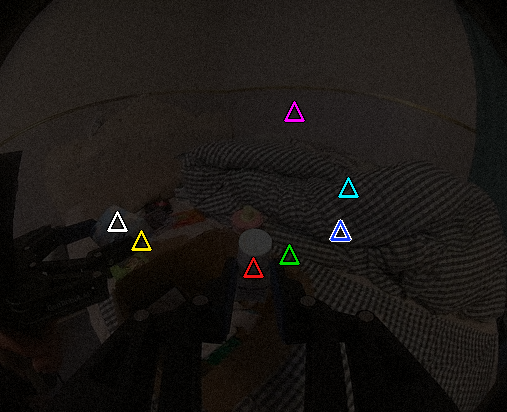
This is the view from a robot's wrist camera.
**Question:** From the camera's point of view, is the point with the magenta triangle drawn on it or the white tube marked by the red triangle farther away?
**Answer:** The point with the magenta triangle drawn on it.

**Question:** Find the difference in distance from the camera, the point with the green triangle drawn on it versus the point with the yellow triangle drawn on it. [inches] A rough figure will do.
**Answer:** 16 inches.

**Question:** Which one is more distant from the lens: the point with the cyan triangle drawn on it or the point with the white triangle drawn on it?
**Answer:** The point with the cyan triangle drawn on it.

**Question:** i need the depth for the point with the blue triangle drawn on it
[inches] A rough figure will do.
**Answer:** 19 inches.

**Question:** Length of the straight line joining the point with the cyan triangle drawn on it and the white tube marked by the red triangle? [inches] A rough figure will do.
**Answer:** 16 inches.

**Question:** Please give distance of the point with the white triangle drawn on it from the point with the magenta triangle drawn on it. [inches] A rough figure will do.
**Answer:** 56 inches.

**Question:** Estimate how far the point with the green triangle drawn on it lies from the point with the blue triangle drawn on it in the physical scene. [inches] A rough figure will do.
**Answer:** 7 inches.

